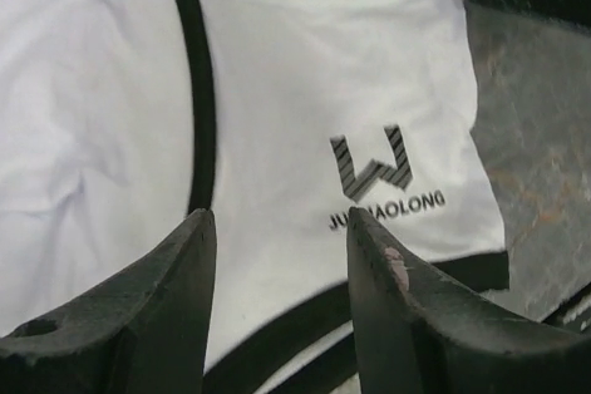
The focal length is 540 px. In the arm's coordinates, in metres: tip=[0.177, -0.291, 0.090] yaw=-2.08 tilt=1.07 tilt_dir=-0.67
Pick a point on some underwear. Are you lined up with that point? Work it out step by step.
Underwear: at (54, 68)
Where the gripper would land if lowered vertically: (229, 229)
Gap right in the image: about -0.070 m
Gap up in the image: about 0.062 m
Image right, in the arm's axes = (cos(yaw), sin(yaw)) = (cos(-2.08), sin(-2.08)) = (-0.487, -0.873)
Image up, in the arm's axes = (-sin(yaw), cos(yaw)) = (0.873, -0.487)
Move = gap right * image right + gap up * image up = -0.070 * (-0.487, -0.873) + 0.062 * (0.873, -0.487) = (0.088, 0.031) m
Goal = tip + move = (0.177, -0.291) + (0.088, 0.031) = (0.265, -0.260) m
Distance to move = sqrt(0.088^2 + 0.031^2) = 0.093 m
Lined up (within 0.02 m)? 0.093 >= 0.02, so no
